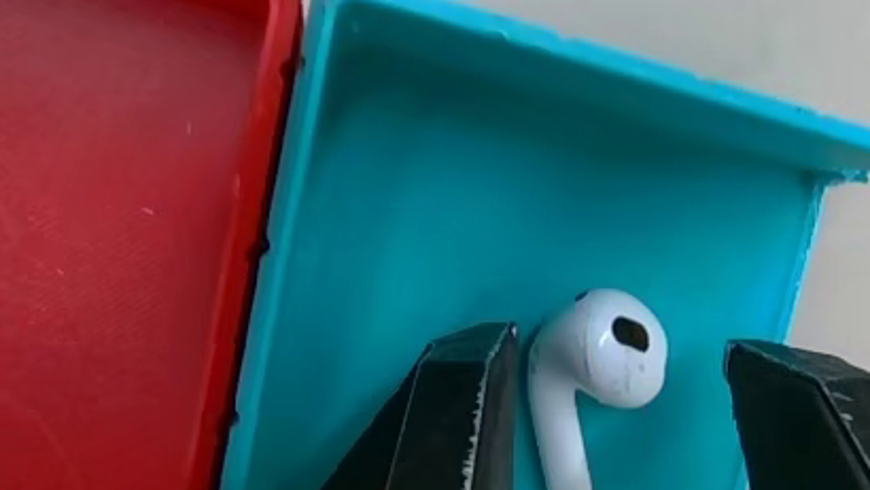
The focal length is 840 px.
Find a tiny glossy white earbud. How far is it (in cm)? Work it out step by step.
Pixel: (593, 372)
Edge pixels: (539, 454), (638, 300)
Size in pixels = sqrt((638 - 539)^2 + (454 - 300)^2) = 183 px
True size: about 2.4 cm
Distance from the camera = focal length * true size / size in pixels = 840 * 2.4 / 183 = 11.0 cm
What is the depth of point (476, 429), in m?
0.073
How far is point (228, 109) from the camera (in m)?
0.093
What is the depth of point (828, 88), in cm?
12.5
